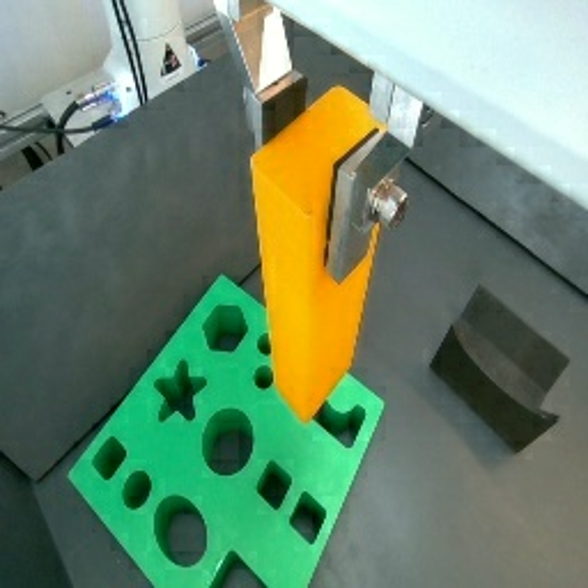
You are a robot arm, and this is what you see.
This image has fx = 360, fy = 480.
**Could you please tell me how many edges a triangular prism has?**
Nine edges

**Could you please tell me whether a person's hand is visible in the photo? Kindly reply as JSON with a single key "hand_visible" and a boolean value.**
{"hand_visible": false}

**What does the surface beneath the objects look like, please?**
Plain, dark grey and flat

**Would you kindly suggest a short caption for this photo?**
Robot gripper holding an orange block over a shape board

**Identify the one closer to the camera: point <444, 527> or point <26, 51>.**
point <444, 527>

